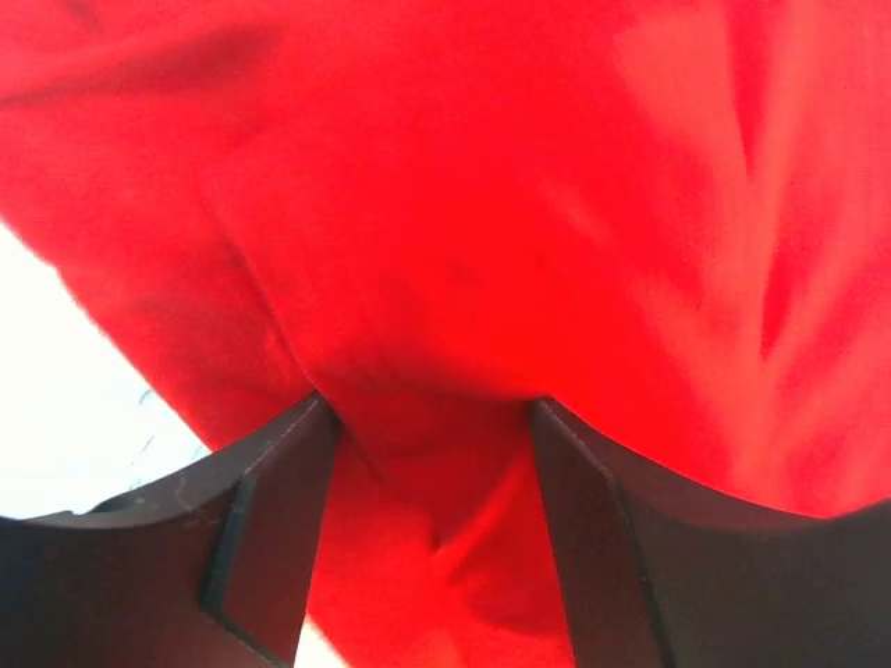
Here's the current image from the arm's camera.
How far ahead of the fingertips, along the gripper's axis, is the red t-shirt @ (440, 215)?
2.1 cm.
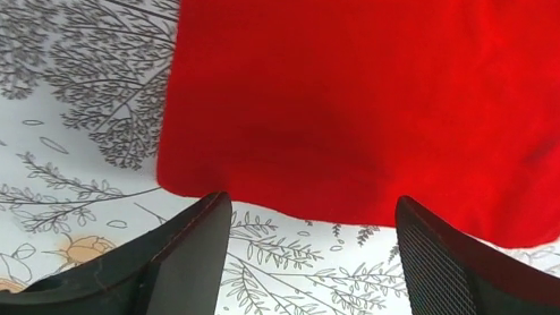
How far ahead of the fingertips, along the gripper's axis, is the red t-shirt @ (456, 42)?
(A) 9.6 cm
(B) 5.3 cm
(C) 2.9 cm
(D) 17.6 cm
C
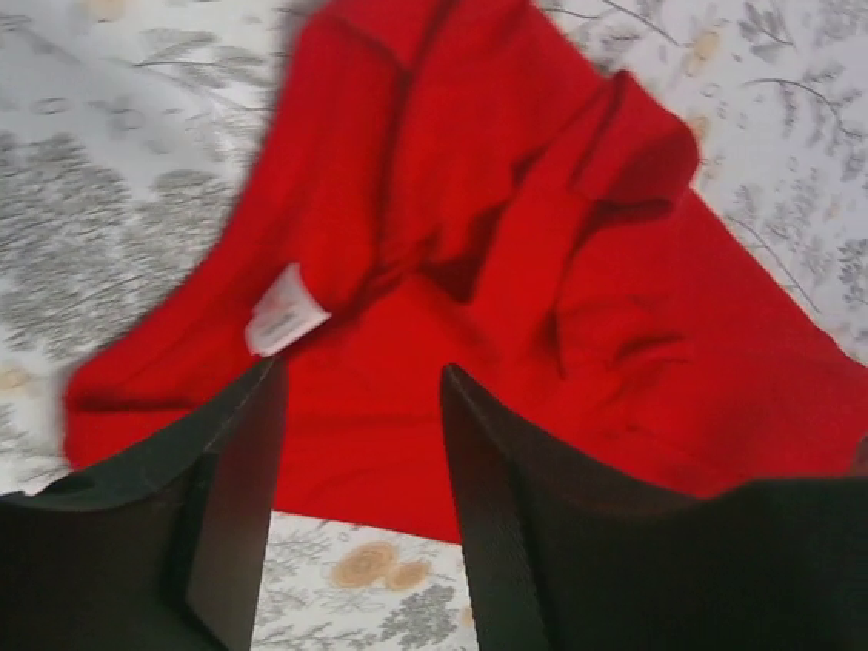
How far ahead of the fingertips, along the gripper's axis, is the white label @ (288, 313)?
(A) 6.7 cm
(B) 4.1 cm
B
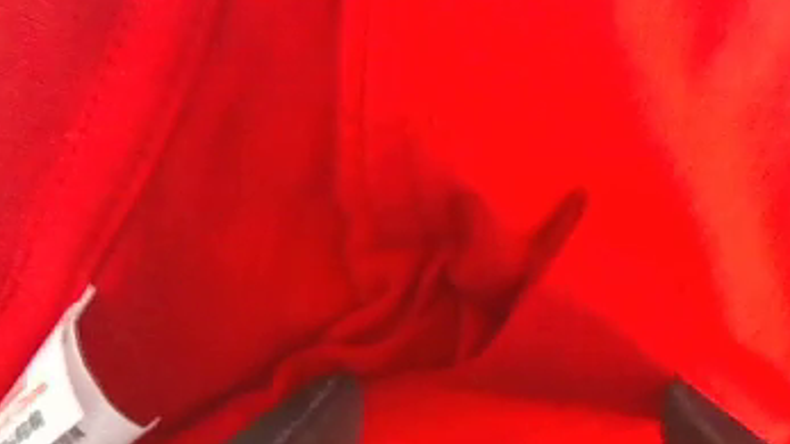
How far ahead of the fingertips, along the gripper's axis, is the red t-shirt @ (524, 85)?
2.6 cm.
